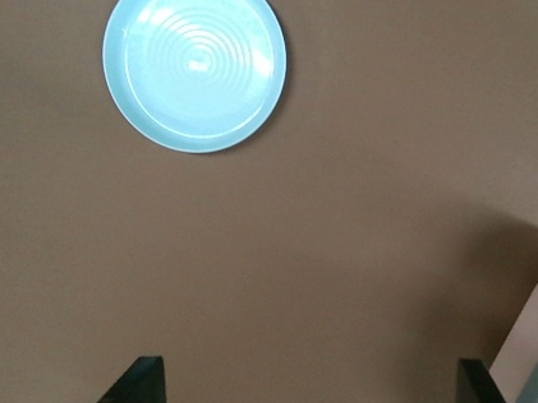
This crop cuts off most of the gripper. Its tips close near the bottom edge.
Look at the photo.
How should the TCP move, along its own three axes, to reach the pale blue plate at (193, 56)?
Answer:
Left by 5.6 in / up by 7.0 in / forward by 14.1 in
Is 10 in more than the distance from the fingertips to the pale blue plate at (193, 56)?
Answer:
No
